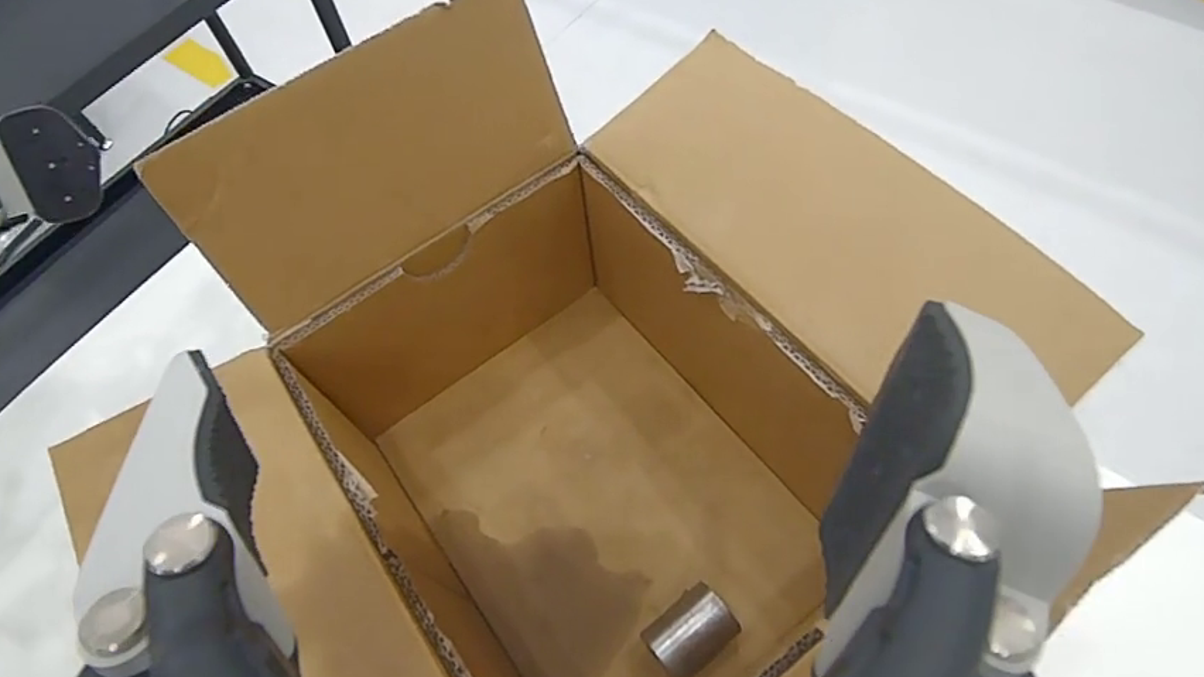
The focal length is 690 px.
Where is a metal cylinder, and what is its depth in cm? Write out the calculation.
Position in the image: (690, 635)
Opposite edges: (657, 664), (724, 602)
Span in pixels = √((724 - 657)² + (664 - 602)²) = 91 px
True span ≈ 5.1 cm
Distance = focal length × true span / span in pixels = 690 × 5.1 / 91 = 38.7 cm
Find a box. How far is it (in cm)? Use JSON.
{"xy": [437, 324], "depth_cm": 47.2}
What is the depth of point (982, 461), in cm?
8.2
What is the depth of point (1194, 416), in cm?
108.7
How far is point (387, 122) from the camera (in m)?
0.38
